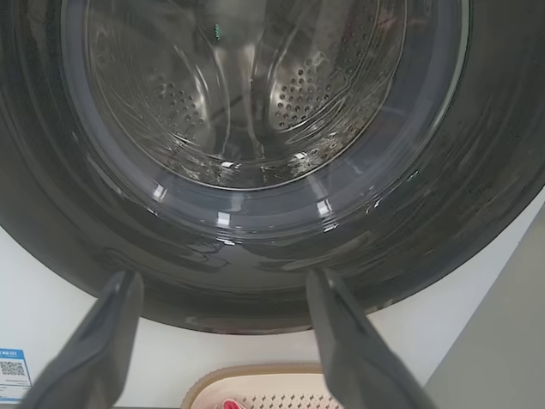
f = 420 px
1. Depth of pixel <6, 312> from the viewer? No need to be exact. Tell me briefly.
The depth is 45 cm.
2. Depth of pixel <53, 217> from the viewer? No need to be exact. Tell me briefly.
It's roughly 37 cm from the lens.
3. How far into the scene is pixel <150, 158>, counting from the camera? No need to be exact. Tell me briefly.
40 cm.
